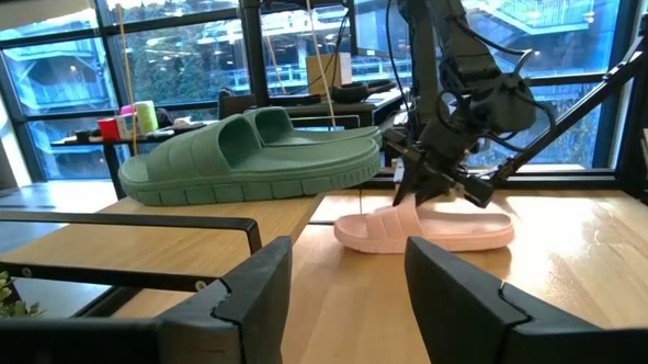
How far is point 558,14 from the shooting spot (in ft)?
7.834

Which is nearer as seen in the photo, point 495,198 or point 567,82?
point 495,198

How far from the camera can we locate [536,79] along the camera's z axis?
8.256 ft

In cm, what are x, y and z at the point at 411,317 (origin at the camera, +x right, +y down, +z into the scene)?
(9.2, 14.3, 37.1)

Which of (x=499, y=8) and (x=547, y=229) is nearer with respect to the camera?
(x=547, y=229)

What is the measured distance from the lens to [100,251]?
0.653 feet

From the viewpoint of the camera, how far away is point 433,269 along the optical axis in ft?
0.278

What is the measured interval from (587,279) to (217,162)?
16.99 inches

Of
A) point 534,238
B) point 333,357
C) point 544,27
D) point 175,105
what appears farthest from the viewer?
point 175,105

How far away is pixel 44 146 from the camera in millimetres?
3731

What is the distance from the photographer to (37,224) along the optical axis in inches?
8.70

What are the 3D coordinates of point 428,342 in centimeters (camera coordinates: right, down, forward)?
(2.6, 4.1, 8.8)

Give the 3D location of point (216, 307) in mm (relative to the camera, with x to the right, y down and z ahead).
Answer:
(-19, 22, 61)

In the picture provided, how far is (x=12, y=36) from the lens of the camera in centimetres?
343.2

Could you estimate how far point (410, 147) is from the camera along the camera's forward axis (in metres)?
0.523

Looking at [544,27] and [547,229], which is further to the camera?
[544,27]

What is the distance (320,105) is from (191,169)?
0.939 metres

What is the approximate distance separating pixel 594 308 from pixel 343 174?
0.306 metres

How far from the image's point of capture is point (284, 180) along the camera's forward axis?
0.877 feet

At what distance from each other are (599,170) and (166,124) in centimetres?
289.1

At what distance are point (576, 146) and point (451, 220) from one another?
97.76 inches

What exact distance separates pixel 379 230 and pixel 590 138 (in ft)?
8.491

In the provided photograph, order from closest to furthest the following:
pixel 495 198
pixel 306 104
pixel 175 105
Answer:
pixel 495 198 → pixel 306 104 → pixel 175 105
